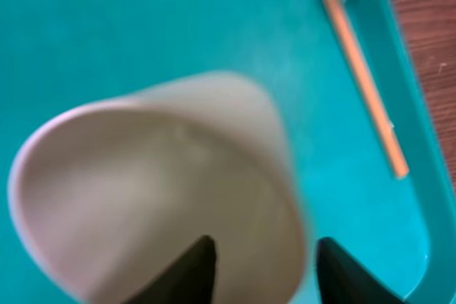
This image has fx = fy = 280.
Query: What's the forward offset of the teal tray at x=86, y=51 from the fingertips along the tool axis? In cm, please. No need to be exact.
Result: 8 cm.
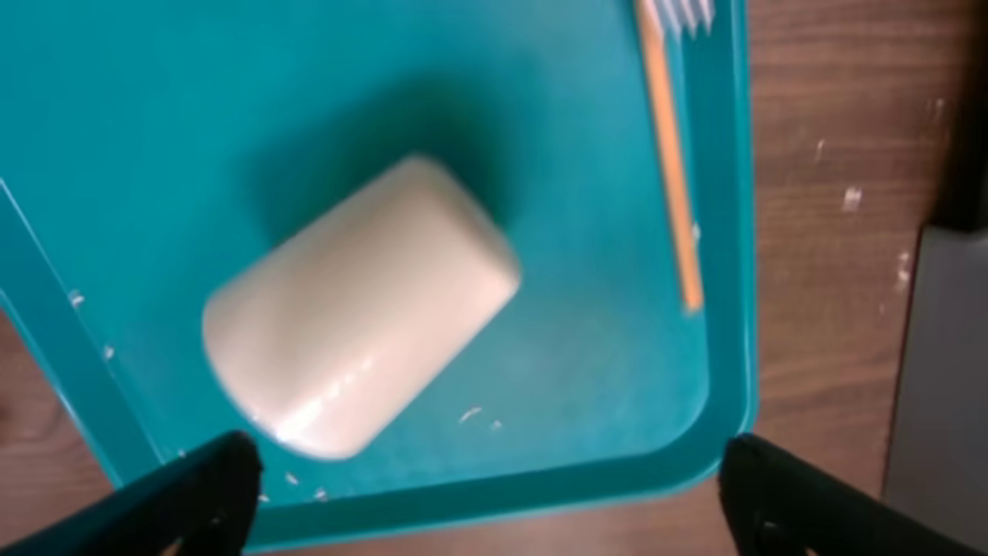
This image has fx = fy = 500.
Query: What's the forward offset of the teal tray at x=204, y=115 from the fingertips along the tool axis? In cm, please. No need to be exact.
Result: 12 cm.
